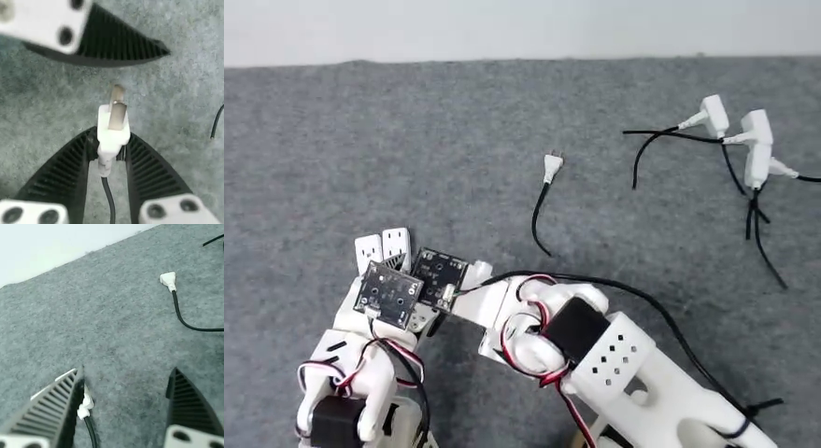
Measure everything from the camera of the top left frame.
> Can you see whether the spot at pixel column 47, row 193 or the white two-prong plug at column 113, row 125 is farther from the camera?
the white two-prong plug at column 113, row 125
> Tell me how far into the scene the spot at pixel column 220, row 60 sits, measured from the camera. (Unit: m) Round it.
about 0.24 m
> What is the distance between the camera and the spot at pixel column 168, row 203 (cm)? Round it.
about 8 cm
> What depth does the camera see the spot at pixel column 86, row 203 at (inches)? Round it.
about 9 in
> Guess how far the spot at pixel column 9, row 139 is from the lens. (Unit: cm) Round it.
about 22 cm
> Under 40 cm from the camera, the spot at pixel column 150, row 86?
yep
